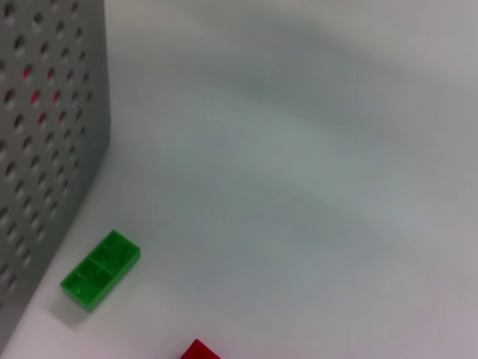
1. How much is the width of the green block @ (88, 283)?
Something like 0.7 inches.
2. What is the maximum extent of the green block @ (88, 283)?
1.3 inches.
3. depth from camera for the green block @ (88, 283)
It's 7.5 inches away.
